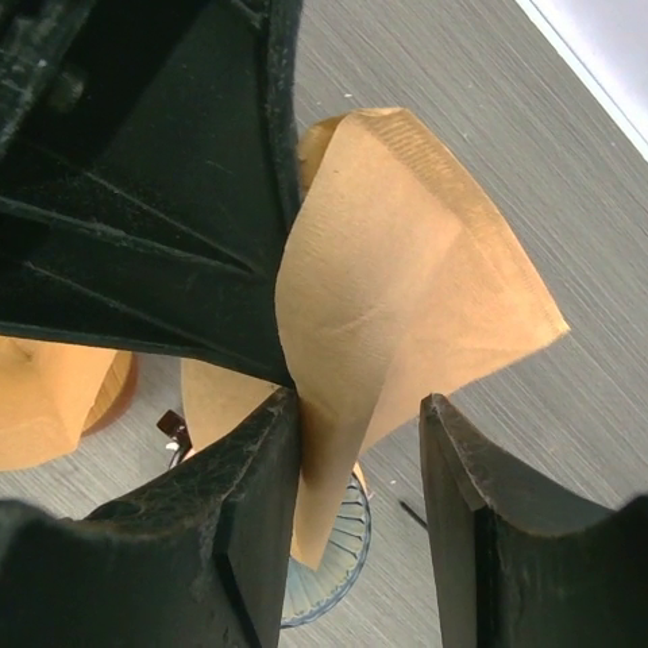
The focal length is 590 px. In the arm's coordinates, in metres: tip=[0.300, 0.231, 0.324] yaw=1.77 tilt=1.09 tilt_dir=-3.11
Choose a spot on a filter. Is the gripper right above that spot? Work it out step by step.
Filter: at (400, 290)
Where the gripper would land: (359, 401)
Error right in the image ≈ -0.002 m
Error up in the image ≈ 0.020 m
Image right, in the arm's axes = (cos(yaw), sin(yaw)) = (cos(1.77), sin(1.77)) = (-0.198, 0.980)
Image up, in the arm's axes = (-sin(yaw), cos(yaw)) = (-0.980, -0.198)
Move = error right * image right + error up * image up = -0.002 * (-0.198, 0.980) + 0.020 * (-0.980, -0.198) = (-0.019, -0.006) m
Goal = tip + move = (0.300, 0.231) + (-0.019, -0.006) = (0.281, 0.225) m
Distance to move = sqrt((-0.019)^2 + (-0.006)^2) = 0.01992 m
Lined up (within 0.02 m)? 0.01992 < 0.02, so yes
